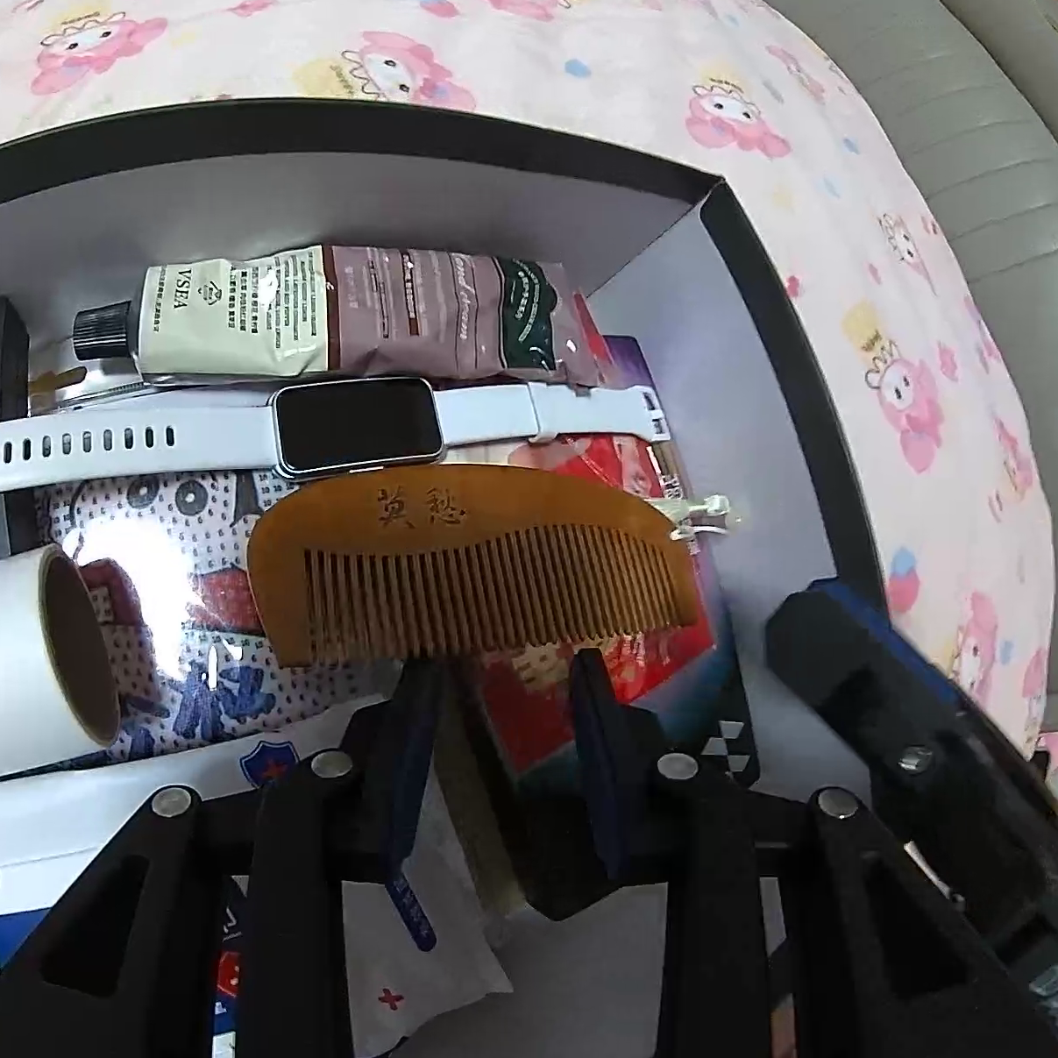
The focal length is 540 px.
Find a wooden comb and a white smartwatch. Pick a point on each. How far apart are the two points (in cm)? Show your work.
Wooden comb: pixel (478, 561), depth ~ 13.5 cm
White smartwatch: pixel (259, 438), depth ~ 11.9 cm
Gap in the image plane ~ 6.0 cm
Depth gap = 13.5 - 11.9 = 1.6 cm
Total distance = sqrt(gap in the image plane**2 + depth gap**2) = sqrt(6.0**2 + 1.6**2) = 6.2 cm
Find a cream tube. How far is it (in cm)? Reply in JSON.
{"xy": [346, 320], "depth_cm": 12.2}
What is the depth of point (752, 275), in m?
0.145
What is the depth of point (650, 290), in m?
0.183
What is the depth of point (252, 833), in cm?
6.6
